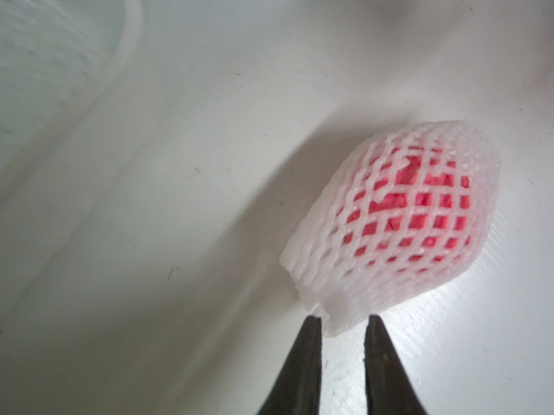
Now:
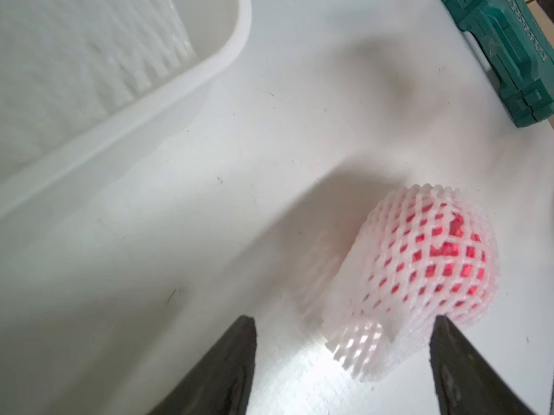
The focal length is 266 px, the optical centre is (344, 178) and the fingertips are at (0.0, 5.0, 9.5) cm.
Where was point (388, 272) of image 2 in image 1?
[322, 237]
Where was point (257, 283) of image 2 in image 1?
[244, 255]
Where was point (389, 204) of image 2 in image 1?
[348, 162]
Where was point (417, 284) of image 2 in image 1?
[354, 246]
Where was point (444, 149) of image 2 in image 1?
[467, 70]
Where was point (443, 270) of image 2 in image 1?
[385, 226]
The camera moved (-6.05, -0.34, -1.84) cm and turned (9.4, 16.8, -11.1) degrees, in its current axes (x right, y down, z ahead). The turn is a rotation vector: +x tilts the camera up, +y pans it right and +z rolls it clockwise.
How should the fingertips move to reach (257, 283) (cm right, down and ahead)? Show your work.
Same point in image 1: (244, 255)
Lens distortion: small
With the camera's turn undone = (244, 255) rotated by (-9.4, -16.8, 11.1) degrees = (107, 290)
Shift in x = 107 - 257 = -150 px
Pixels from centre = 107 - 344 = -237 px
Depth = (focal length * move right - pixels from centre * move ahead) / shift = (266 * (-6.05) - (-237) * (-1.84)) / (-150) = (-1609.3 - 436.08) / (-150) = -2045.38 / (-150) = 13.6 cm
Right of the camera ~ -4.5 cm
Down from the camera ~ 5.1 cm
From the fingertips = (right, down, depth) - fingertips = (-4.5, 5.1, 13.6) - (0.0, 5.0, 9.5) = (-4.5, 0.1, 4.1) cm
Would the fingertips close on that exact spot? no
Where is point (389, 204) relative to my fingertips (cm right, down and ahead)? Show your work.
Same point in image 1: (348, 162)
Lens distortion: small
With the camera's turn undone = (348, 162) rotated by (-9.4, -16.8, 11.1) degrees = (267, 199)
Shift in x = 267 - 389 = -122 px
Pixels from centre = 267 - 344 = -77 px
Depth = (focal length * move right - pixels from centre * move ahead) / shift = (266 * (-6.05) - (-77) * (-1.84)) / (-122) = (-1609.3 - 141.68) / (-122) = -1750.98 / (-122) = 14.4 cm
Right of the camera = (x - centre x) * depth / focal length = (389 - 344) * 14.4 / 266 = 2.4 cm
Down from the camera = (y - centre y) * depth / focal length = (204 - 178) * 14.4 / 266 = 1.4 cm
From the fingertips = (right, down, depth) - fingertips = (2.4, 1.4, 14.4) - (0.0, 5.0, 9.5) = (2.4, -3.6, 4.9) cm
Would the fingertips close on that exact spot? no
